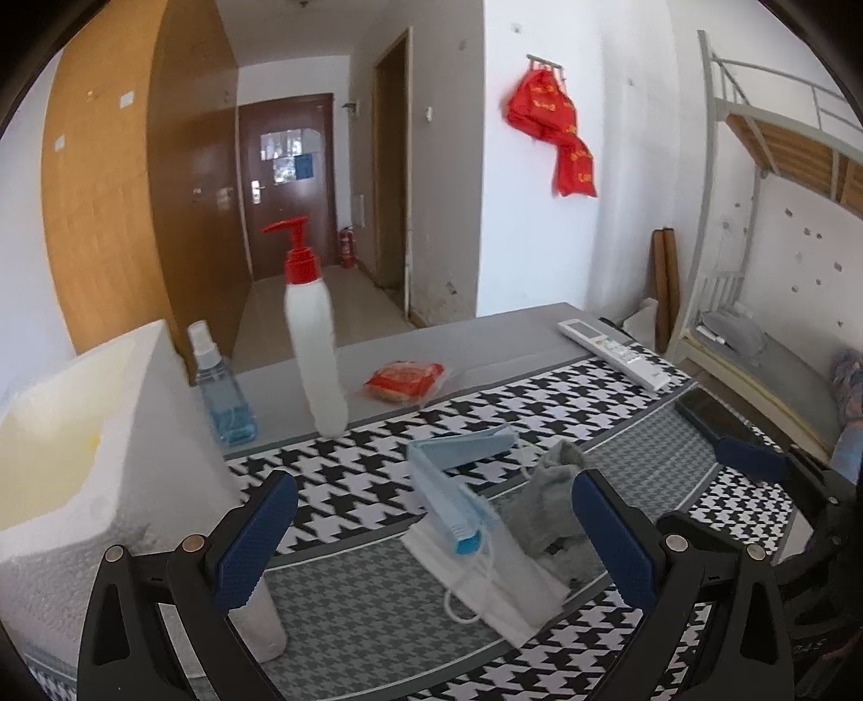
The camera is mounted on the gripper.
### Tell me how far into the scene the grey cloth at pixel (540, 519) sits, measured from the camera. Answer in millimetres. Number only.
200

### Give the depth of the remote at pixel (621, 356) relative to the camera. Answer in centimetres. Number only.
39.7

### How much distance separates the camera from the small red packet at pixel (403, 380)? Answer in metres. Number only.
0.349

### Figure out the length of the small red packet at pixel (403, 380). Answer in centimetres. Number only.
8.2

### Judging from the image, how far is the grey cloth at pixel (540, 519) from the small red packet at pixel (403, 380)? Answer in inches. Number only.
8.0

